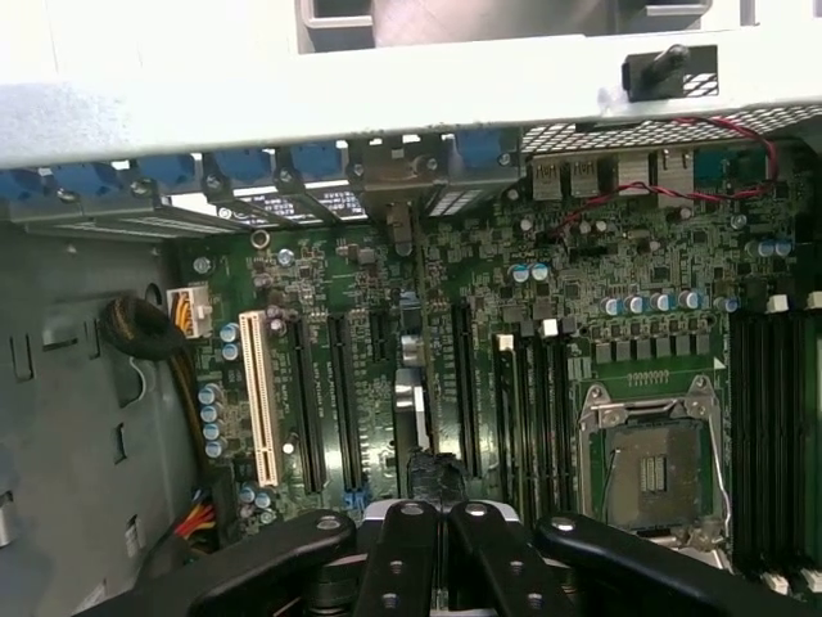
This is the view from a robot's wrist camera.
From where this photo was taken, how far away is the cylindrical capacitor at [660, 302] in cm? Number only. 25.0
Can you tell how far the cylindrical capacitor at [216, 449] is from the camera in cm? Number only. 25.1
